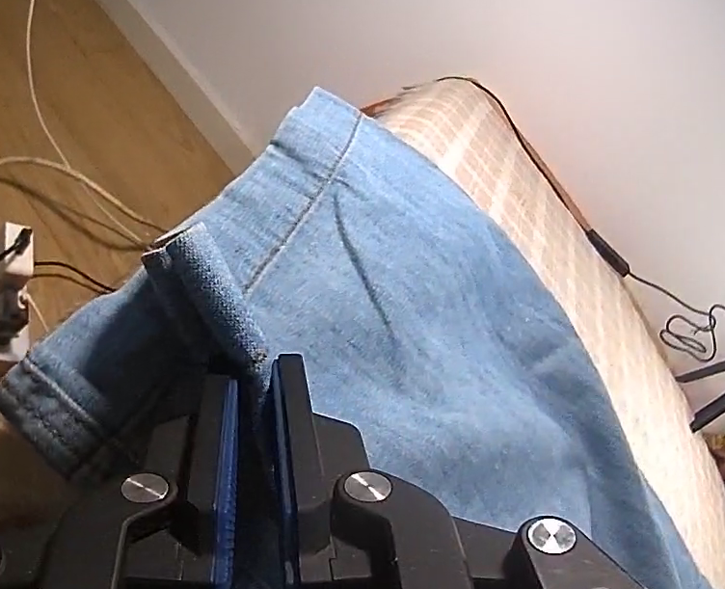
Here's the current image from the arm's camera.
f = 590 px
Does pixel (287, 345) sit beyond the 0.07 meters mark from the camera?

Yep

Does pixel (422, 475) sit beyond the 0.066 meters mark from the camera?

Yep

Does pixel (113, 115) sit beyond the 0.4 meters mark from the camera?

Yep

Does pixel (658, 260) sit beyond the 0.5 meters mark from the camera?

Yep

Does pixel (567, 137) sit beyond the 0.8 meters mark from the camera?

Nope

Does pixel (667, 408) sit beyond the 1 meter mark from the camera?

Nope

